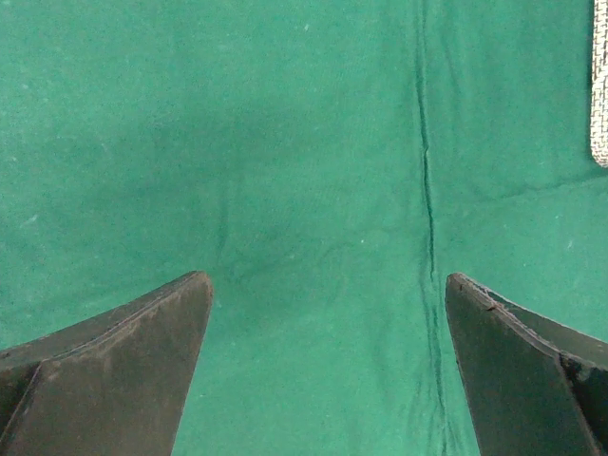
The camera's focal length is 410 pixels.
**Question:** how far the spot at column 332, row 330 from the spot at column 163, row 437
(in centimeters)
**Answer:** 21.9 cm

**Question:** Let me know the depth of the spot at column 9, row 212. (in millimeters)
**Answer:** 236 mm

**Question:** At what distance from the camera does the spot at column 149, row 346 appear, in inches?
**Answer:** 4.2 in

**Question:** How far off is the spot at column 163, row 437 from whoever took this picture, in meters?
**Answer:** 0.113 m

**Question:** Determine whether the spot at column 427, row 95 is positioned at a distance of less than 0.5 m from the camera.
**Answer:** Yes

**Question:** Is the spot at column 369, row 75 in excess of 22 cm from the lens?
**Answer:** Yes

